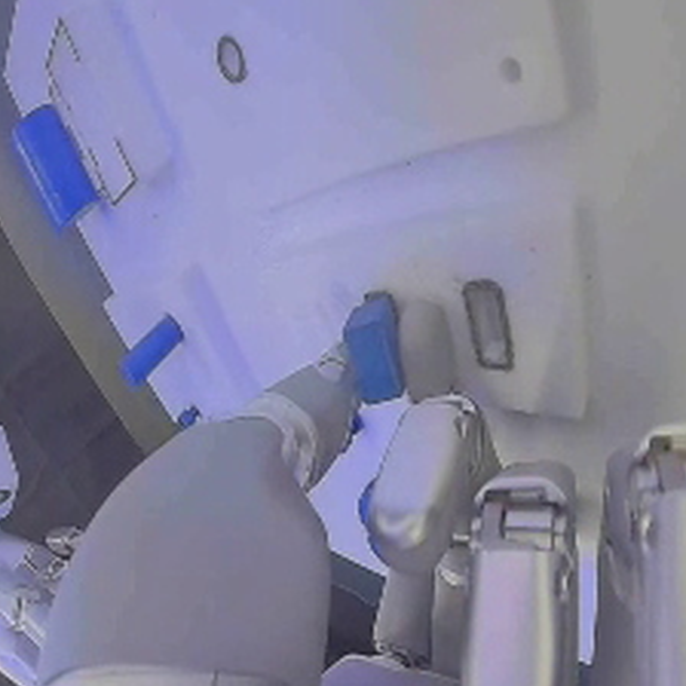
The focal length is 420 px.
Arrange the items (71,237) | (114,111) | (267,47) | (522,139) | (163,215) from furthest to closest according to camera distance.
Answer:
1. (71,237)
2. (163,215)
3. (114,111)
4. (267,47)
5. (522,139)

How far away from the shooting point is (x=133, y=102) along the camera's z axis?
0.151 m

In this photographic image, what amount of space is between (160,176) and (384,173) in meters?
0.122

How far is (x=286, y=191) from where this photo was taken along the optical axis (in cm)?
13.2

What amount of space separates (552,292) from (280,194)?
88 millimetres

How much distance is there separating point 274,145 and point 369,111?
0.038 m

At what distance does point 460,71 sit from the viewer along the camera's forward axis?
0.082 m

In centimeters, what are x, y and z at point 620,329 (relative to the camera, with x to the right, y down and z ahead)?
(7.2, -0.5, 9.3)

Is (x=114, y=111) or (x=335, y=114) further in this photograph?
(x=114, y=111)

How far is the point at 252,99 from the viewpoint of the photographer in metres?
0.121

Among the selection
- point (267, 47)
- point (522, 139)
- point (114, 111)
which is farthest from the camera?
point (114, 111)

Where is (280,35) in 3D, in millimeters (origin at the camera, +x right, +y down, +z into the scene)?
(-17, -68, 104)

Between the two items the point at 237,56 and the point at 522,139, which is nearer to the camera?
the point at 522,139

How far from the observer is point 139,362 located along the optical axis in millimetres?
211

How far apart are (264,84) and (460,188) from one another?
0.062 m

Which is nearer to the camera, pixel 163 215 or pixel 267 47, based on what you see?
pixel 267 47

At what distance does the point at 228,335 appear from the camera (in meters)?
0.218

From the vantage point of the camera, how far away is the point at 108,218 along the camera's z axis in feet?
0.800

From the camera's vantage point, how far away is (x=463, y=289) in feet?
0.362

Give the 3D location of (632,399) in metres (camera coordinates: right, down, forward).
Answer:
(0.082, 0.010, 0.099)

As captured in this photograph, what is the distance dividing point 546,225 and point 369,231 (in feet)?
0.175

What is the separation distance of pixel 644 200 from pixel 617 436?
0.060m

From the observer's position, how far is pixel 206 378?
0.245m
